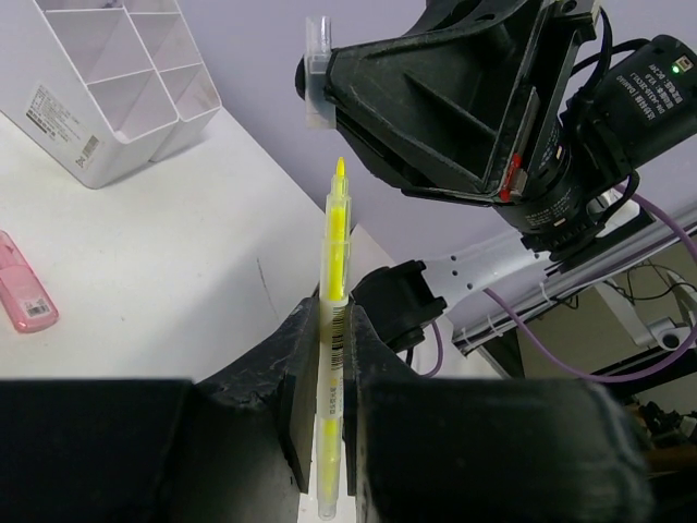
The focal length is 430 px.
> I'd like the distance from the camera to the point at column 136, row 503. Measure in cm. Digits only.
2.9
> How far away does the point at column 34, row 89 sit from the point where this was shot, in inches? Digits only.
14.0
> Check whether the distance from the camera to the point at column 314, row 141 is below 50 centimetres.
no
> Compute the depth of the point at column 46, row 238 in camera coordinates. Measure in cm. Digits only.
34.4
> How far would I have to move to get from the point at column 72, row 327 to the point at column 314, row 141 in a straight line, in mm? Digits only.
480
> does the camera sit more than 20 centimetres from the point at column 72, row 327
yes
